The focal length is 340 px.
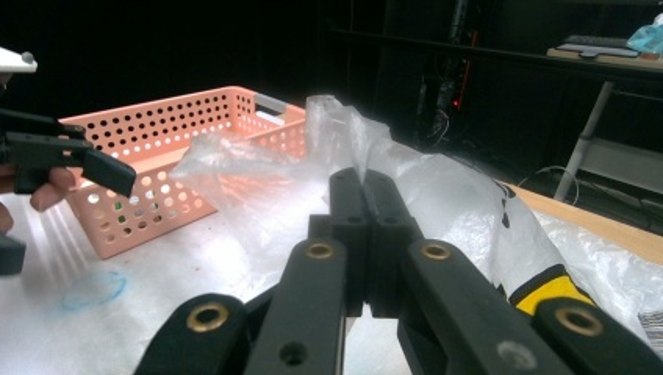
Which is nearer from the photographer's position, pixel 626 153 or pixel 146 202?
pixel 146 202

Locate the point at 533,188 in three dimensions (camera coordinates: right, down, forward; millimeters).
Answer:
(967, 5, 1610)

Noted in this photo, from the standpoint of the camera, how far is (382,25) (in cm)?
143.2

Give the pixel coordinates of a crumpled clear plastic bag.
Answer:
[438,188]

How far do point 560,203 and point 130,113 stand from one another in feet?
1.972

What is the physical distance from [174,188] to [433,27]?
1.634 metres

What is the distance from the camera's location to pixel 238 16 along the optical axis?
3.447 feet

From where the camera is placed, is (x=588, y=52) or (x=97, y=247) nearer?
(x=97, y=247)

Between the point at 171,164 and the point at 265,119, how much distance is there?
0.220m

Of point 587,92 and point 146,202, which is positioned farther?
point 587,92

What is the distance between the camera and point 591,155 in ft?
4.536

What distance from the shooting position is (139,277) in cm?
30.9

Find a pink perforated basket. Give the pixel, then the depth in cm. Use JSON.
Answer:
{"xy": [155, 117], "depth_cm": 50.1}

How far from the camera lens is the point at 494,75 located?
169.0 centimetres

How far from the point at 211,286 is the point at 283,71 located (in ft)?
3.599

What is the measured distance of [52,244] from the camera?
1.136 ft

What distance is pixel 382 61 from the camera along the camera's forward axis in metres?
1.473

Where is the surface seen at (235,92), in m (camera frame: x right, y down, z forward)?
(-0.160, -0.158, 0.568)

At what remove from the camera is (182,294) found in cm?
29.3
